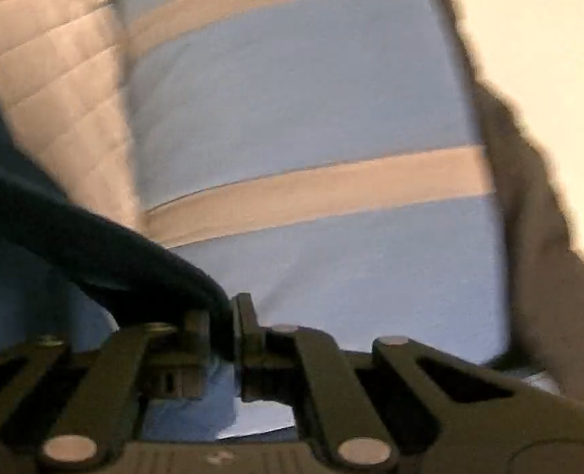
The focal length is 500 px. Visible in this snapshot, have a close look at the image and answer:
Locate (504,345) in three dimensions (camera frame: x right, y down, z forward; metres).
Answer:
(0.191, 0.099, 0.417)

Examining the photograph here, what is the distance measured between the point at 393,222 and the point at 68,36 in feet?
1.130

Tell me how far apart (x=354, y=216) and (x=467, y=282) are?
4.44 inches

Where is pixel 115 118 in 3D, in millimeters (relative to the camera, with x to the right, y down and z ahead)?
(-170, -115, 460)

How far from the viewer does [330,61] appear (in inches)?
16.27

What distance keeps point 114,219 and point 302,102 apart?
0.632 feet

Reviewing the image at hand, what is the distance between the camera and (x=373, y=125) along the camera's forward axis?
1.339ft

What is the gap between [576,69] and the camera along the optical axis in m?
0.665

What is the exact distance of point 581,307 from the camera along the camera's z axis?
1.477 feet

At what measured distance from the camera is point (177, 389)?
97mm

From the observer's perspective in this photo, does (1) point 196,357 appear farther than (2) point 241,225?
No

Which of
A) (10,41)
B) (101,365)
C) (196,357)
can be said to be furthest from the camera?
(10,41)

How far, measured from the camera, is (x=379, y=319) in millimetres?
393

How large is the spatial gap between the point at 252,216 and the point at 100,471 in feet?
1.157

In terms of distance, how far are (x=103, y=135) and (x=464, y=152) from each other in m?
0.325

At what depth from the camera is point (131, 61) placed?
17.95 inches

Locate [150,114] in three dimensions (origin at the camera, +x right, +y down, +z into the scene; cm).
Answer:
(-12.9, -11.2, 44.1)

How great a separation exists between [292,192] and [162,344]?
309 millimetres

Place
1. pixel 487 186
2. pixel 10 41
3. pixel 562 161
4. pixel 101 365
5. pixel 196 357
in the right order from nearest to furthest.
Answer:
pixel 101 365
pixel 196 357
pixel 10 41
pixel 487 186
pixel 562 161

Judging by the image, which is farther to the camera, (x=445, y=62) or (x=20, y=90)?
(x=445, y=62)

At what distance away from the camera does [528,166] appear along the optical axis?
1.463ft

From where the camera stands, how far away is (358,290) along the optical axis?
394 mm

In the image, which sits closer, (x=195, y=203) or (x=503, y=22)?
(x=195, y=203)
